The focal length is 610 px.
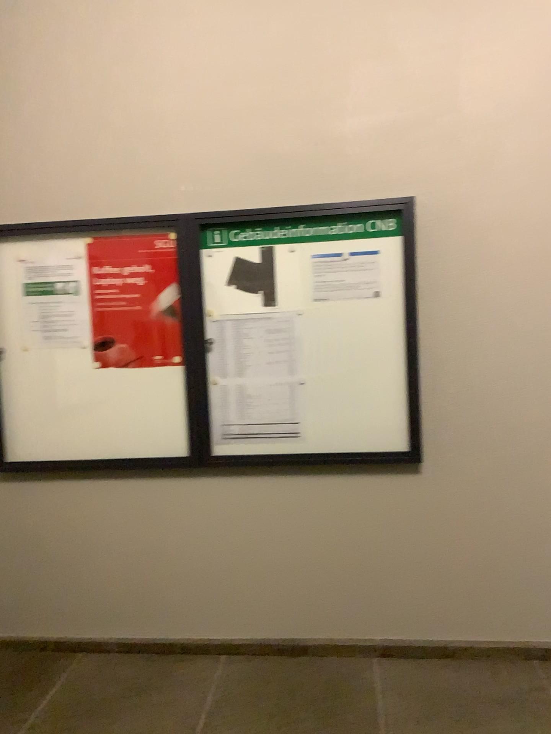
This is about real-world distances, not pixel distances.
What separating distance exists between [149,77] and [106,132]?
0.99ft

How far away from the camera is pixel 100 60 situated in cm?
267

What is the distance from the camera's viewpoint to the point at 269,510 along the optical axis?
2744mm

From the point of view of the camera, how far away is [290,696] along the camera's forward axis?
2.43 m

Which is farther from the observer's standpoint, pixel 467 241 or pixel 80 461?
pixel 80 461

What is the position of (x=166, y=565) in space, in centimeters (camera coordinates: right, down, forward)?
(-50, 95, 280)

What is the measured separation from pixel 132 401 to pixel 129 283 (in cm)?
53

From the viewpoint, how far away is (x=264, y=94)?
2.61 m

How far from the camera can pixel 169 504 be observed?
2785mm

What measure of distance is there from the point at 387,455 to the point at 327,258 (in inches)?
35.2

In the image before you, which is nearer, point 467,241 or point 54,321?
point 467,241

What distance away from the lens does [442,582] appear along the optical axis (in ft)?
8.80

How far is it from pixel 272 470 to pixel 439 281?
1.10 meters

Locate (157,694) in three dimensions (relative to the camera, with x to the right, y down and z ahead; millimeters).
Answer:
(-476, 1369, 2490)

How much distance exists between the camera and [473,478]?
8.65 feet

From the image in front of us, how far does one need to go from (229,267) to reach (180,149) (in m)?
0.55

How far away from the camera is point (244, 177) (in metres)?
2.65

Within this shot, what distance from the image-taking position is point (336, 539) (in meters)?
2.72

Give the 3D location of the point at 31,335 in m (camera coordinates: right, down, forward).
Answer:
(-1.11, -0.11, 2.80)

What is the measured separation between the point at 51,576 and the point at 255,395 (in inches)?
51.0
